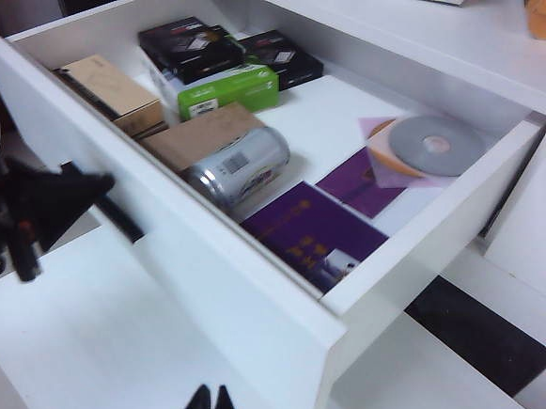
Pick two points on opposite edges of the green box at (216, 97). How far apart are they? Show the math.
True size ≈ 15.0 cm
Edge pixels: (178, 107), (278, 82)
Apparent size = √((278 − 178)² + (107 − 82)²) = 103 px
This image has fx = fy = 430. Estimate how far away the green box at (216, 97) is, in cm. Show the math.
Distance = focal length × true size / apparent size = 430 × 15.0 / 103 = 62.6 cm
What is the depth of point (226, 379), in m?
0.536
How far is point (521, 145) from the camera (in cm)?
38.7
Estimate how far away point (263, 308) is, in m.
0.298
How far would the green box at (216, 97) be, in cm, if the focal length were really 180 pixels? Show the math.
Distance = focal length × true size / apparent size = 180 × 15.0 / 103 = 26.2 cm
